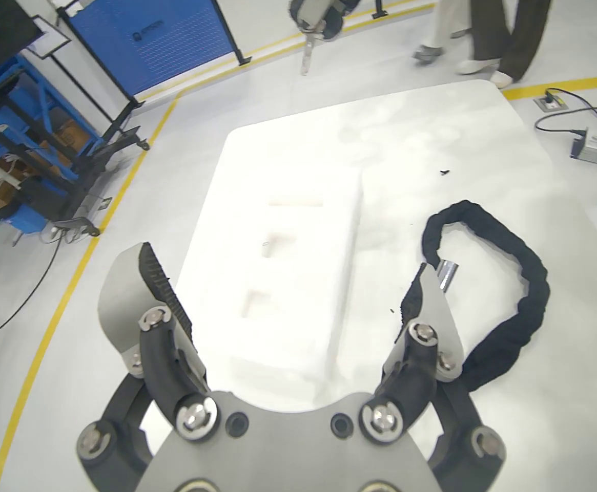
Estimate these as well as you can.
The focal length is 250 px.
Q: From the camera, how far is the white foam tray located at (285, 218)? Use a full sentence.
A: From the viewpoint of this photo, the white foam tray located at (285, 218) is 0.375 metres away.
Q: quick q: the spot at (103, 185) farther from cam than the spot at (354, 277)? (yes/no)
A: Yes
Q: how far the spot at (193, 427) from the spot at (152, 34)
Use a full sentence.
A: Going straight from the spot at (193, 427) to the spot at (152, 34) covers 3.499 metres.
